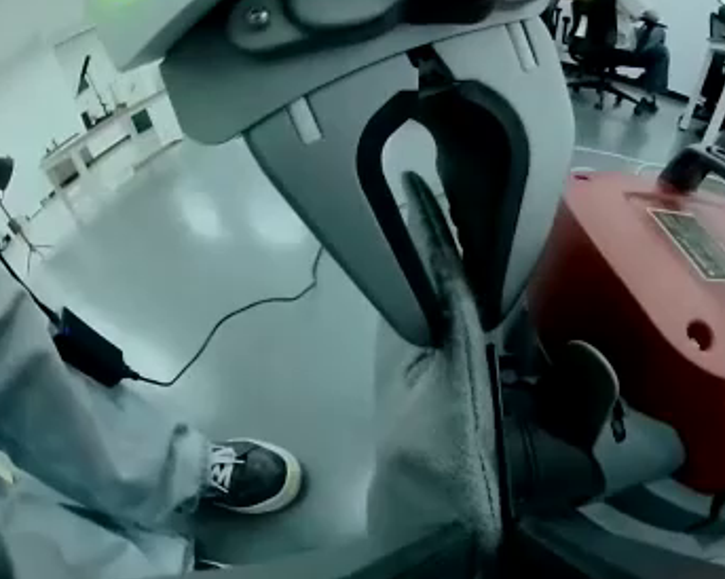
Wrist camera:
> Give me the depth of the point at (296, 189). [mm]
About 98 mm.
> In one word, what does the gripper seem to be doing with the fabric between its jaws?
Holding
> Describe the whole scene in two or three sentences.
A grey gripper with two jaws pinches a piece of greyish fabric in a bright room with a shiny floor. To the right is a red machine or container with a dark handle, and at the lower left are a person's trouser leg and a dark lace-up shoe, near a small black box on a cable. Desks, an office chair and a seated person can be seen in the background.
